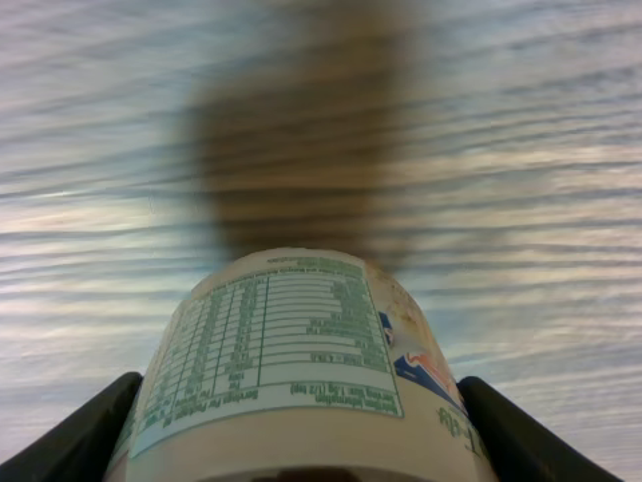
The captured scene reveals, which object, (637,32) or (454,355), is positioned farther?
(454,355)

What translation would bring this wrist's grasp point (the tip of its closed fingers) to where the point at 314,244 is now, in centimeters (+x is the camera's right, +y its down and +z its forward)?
(0.0, -3.3, 3.3)

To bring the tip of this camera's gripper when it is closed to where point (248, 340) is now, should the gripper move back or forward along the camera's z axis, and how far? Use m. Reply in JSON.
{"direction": "back", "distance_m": 0.022}

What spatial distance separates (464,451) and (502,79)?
0.084m

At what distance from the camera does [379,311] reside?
84 millimetres

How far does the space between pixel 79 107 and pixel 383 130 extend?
77mm

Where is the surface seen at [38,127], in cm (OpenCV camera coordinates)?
(-7.3, -2.9, 11.0)

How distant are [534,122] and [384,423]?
8.7 centimetres

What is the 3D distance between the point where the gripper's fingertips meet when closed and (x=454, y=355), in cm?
7.3

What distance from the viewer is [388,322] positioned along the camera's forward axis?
82 millimetres

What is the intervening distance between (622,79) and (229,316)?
10.7cm

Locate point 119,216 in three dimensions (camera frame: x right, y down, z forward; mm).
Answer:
(-58, -7, 123)

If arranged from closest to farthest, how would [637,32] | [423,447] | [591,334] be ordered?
[423,447] < [637,32] < [591,334]

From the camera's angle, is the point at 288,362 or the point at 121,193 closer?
the point at 288,362

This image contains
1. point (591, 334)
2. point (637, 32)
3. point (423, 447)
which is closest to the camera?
point (423, 447)

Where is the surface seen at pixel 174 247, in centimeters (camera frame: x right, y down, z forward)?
(-4.4, 0.2, 12.8)

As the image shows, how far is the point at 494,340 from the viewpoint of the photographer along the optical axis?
147 millimetres

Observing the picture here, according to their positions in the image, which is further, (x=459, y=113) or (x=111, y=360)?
(x=111, y=360)

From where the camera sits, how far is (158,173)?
0.117 meters

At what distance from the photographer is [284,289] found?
84mm

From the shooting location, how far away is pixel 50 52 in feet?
0.333

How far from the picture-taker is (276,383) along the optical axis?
0.064 metres

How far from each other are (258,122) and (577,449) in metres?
0.178

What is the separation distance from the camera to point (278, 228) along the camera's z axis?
12.5cm

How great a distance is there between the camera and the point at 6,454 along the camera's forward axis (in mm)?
180

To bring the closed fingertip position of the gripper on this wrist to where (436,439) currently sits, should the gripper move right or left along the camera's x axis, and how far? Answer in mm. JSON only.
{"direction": "right", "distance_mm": 18}

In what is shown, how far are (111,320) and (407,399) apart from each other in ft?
0.368
